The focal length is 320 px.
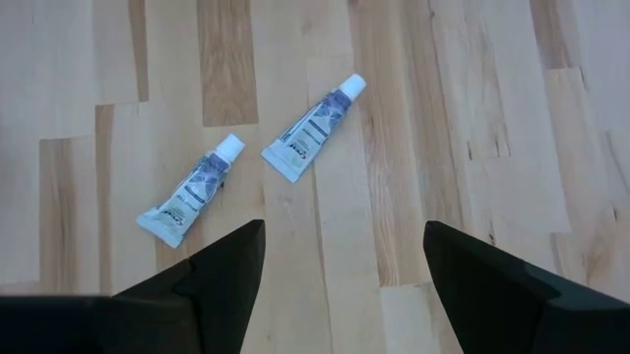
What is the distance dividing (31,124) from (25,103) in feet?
0.060

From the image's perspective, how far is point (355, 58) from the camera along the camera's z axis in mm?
284

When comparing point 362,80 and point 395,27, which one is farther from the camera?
point 395,27

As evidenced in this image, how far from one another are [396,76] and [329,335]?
0.228 metres

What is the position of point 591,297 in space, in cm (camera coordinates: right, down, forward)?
(5.1, 2.2, 5.9)

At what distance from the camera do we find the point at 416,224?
27.1 cm

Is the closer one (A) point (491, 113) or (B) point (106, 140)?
(B) point (106, 140)

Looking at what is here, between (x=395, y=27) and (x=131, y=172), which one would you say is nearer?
(x=131, y=172)

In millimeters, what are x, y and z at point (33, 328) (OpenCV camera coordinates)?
(-31, 17, 36)

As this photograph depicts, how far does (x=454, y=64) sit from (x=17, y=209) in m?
0.386

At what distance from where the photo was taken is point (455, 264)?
0.086 meters

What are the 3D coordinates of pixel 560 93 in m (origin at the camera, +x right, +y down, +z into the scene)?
(0.227, -0.079, 0.294)

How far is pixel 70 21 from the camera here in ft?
0.888

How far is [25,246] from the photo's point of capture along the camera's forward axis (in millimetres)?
248

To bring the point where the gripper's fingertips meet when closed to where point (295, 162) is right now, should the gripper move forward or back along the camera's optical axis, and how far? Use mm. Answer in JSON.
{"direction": "forward", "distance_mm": 156}

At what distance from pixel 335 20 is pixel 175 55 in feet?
0.471

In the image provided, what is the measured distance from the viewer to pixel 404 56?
288 millimetres

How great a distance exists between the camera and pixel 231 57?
0.277 m

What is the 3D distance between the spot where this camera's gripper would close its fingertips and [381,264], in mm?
171

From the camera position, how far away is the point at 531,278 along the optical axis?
0.065m

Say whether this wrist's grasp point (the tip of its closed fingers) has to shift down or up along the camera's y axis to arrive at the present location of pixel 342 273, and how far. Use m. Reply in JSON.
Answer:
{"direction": "down", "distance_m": 0.059}

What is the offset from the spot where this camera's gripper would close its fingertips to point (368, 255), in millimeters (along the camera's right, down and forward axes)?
(34, 44, 156)

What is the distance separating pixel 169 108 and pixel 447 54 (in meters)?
0.250

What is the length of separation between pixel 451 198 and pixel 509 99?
0.108 meters

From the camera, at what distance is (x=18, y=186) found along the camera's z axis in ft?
0.829
